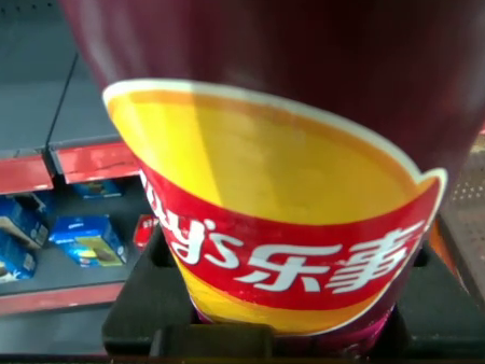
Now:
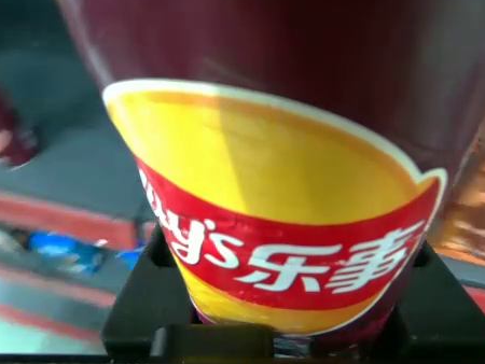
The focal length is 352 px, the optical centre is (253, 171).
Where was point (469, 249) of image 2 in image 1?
hidden
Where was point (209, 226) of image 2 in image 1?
on the gripper
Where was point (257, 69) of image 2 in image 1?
on the gripper
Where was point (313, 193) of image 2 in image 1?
moved
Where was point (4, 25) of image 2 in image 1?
out of view
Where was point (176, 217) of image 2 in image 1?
on the gripper
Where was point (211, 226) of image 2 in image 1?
on the gripper
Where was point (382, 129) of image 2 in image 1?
on the gripper
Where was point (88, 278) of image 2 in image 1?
[26, 284]
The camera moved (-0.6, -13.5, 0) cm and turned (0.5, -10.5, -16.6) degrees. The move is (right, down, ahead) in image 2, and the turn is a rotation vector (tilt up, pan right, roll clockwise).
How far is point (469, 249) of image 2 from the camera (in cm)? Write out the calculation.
Same point in image 1: hidden, so can't triangulate
Estimated depth ≈ 34.8 cm
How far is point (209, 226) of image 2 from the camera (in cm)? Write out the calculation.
Same point in image 1: it moves with the camera, so can't triangulate
Estimated depth ≈ 5.6 cm
